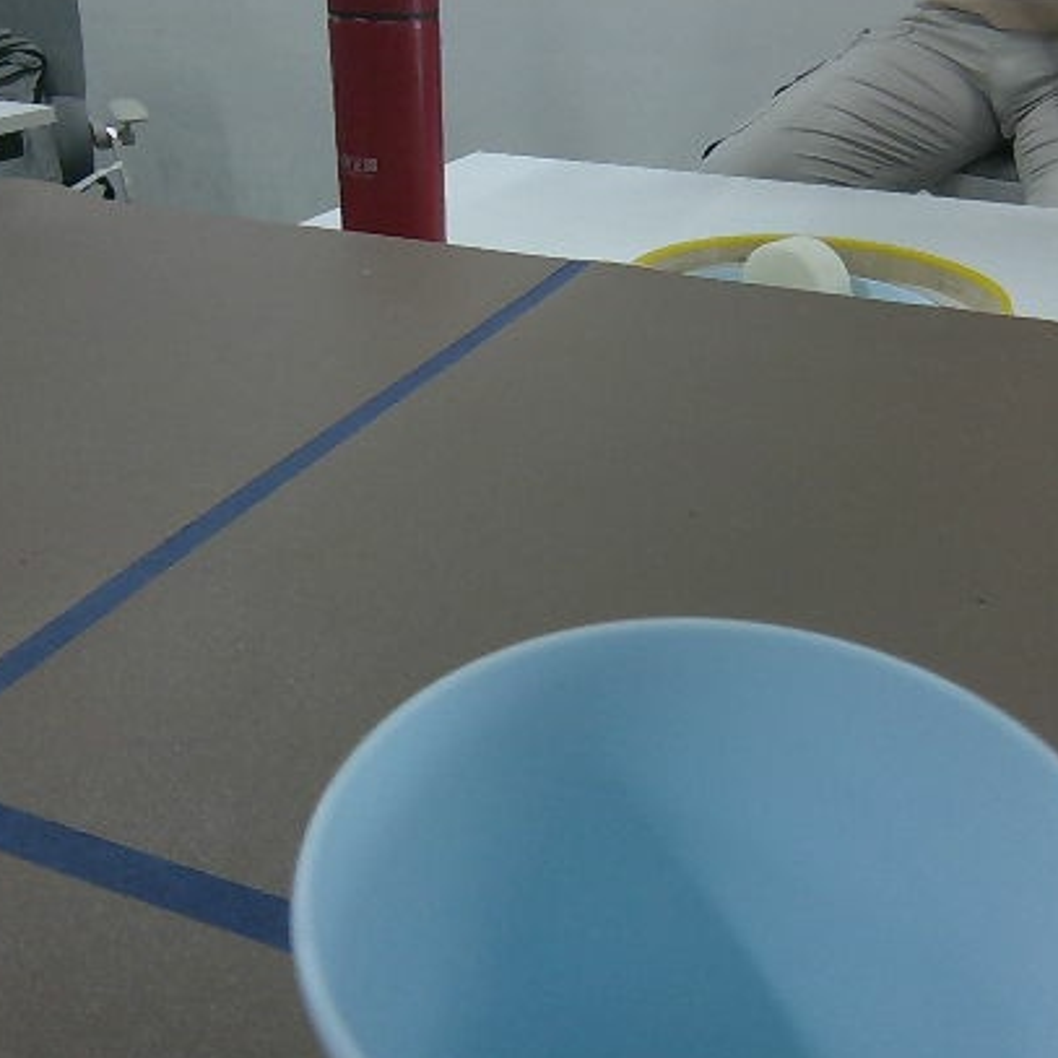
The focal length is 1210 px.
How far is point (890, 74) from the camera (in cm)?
139.7
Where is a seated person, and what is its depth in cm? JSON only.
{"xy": [1054, 19], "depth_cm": 134.6}
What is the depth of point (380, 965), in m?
0.124
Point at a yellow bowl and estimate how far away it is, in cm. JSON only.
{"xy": [931, 274], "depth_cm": 72.9}
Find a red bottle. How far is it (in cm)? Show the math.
Location: (383, 97)
Opposite edges: (332, 102), (439, 98)
Apparent size = sqrt((439 - 332)^2 + (102 - 98)^2) = 107 px
Real size: about 6.2 cm
Depth = focal length * real size / apparent size = 1210 * 6.2 / 107 = 70.1 cm
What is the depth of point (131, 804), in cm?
24.1
